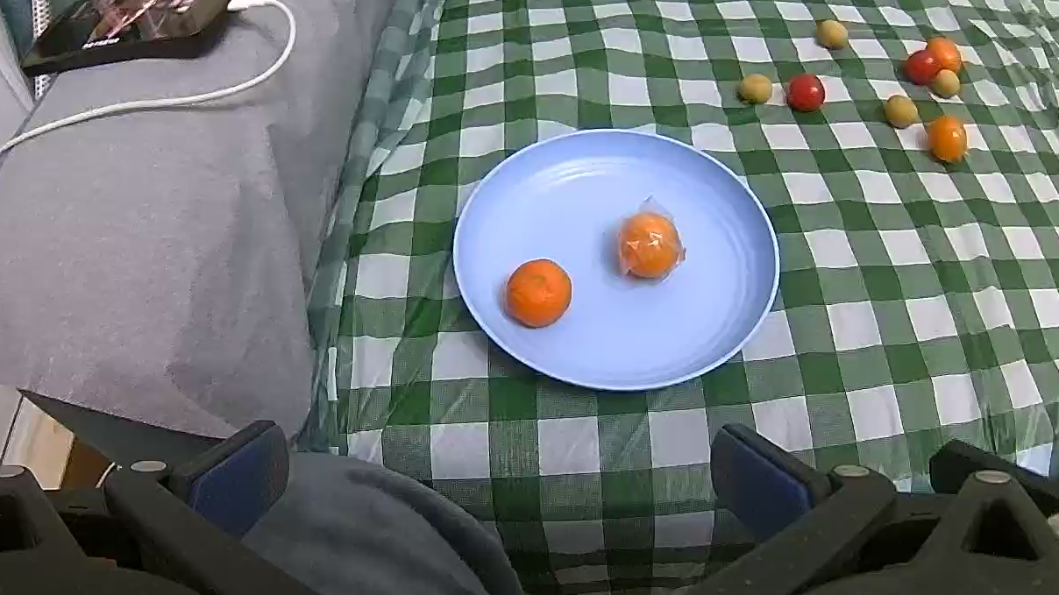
distance the blue plate located at 696,350 to the bare orange located at 539,291: 96 mm
the phone located at 138,18 distance from the yellow-green fruit located at 756,88: 456 mm
3D distance between the red tomato located at 806,91 and the plastic-wrapped orange located at 649,244: 230 mm
the blue plate - width: 197 mm
